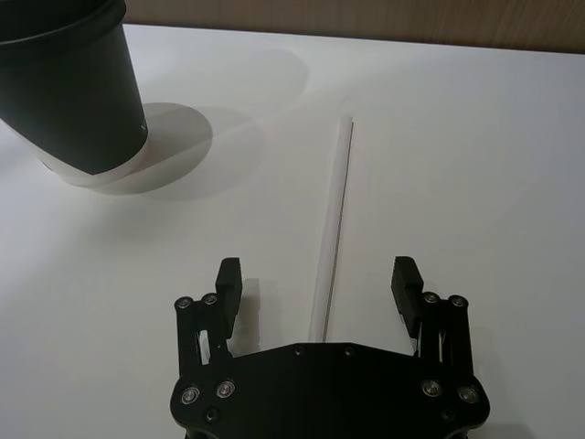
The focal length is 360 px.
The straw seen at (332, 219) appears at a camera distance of 20.9 cm.
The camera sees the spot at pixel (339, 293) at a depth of 18.1 cm.
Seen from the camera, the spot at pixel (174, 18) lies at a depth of 35.1 cm.
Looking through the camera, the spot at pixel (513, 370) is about 16.0 cm away.
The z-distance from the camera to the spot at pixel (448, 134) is 25.8 cm.
